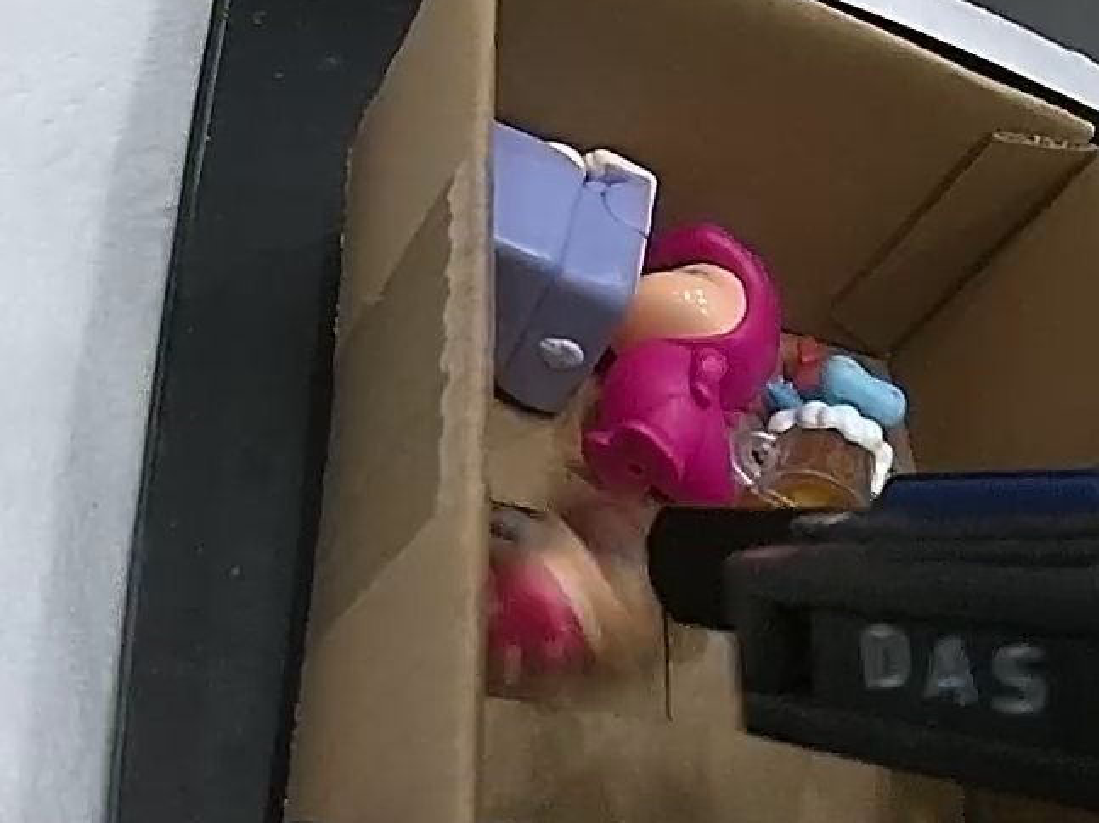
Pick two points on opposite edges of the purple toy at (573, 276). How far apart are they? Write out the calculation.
True size: about 5.3 cm
Edge pixels: (573, 151), (573, 397)
Size in pixels = 397 - 151 = 246 px
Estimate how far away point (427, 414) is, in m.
0.170
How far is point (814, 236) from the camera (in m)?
0.285
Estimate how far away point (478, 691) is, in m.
0.139
